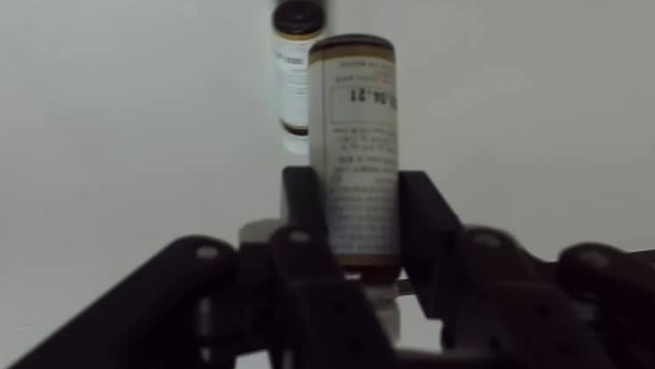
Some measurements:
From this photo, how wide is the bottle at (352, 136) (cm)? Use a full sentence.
Measured across, the bottle at (352, 136) comes to 2.3 cm.

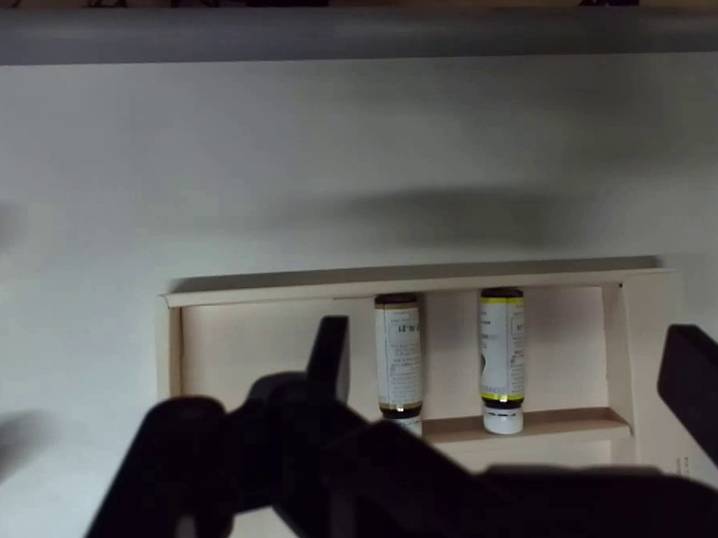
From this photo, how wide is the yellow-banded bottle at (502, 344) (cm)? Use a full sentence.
Measured across, the yellow-banded bottle at (502, 344) comes to 2.4 cm.

